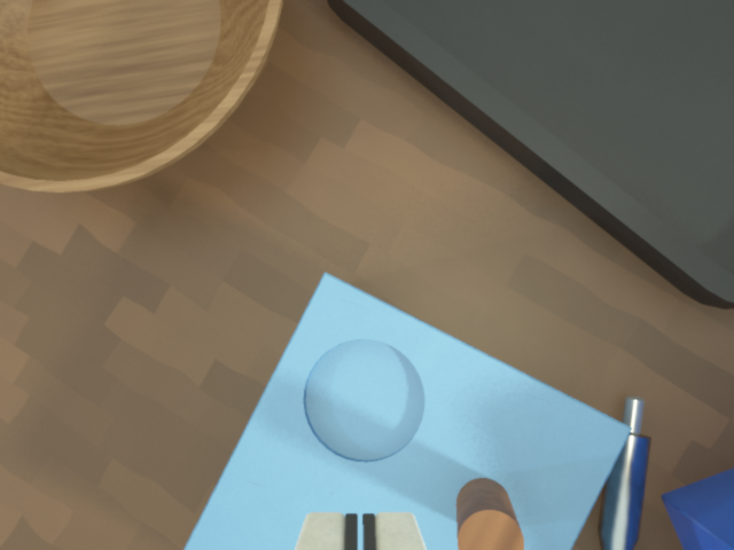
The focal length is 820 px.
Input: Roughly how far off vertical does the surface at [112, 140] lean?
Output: approx. 45°
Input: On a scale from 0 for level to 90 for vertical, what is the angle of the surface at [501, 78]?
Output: approx. 0°
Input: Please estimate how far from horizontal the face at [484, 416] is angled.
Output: approx. 0°
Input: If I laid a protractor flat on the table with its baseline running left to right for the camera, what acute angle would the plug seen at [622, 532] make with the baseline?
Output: approx. 82°
